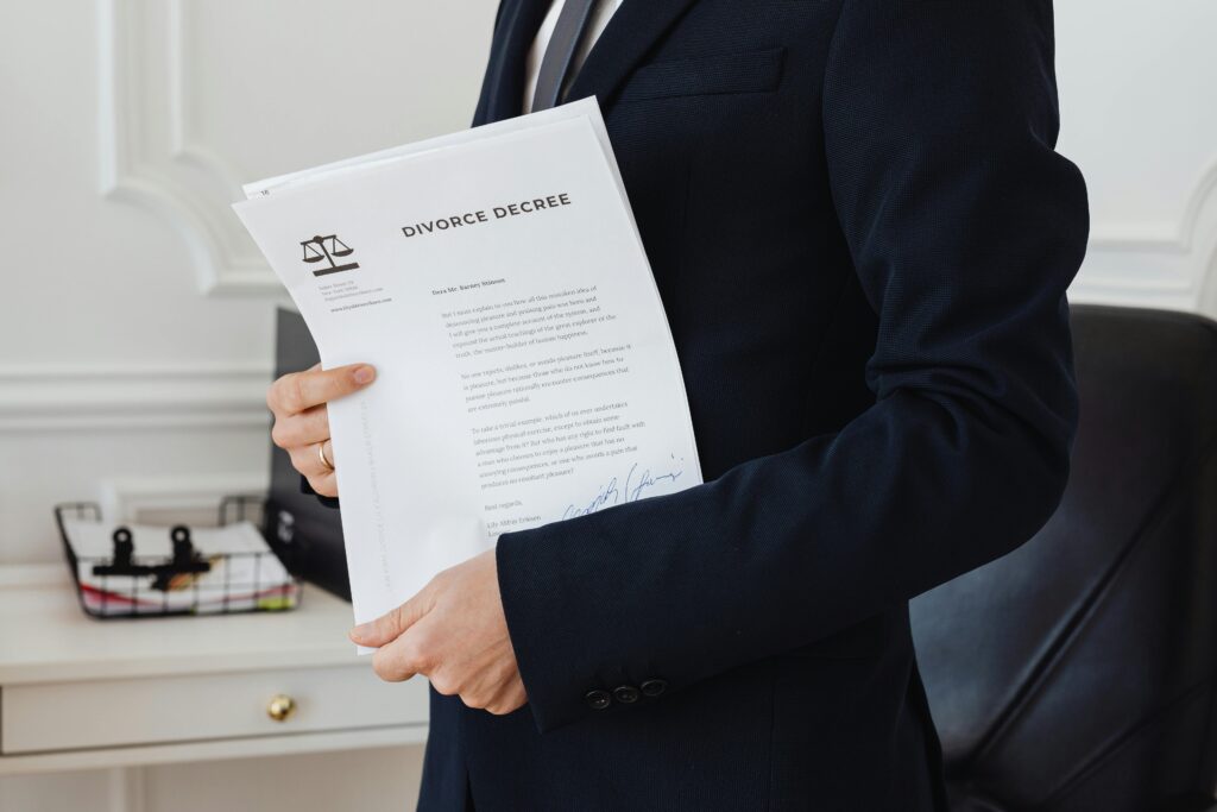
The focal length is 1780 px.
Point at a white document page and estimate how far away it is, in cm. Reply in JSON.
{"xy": [479, 341], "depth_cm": 112.1}
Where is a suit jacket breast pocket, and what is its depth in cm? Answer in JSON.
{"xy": [706, 75], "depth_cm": 109.4}
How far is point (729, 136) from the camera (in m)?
1.087
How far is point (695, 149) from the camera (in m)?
1.096
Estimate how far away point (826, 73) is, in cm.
105.9
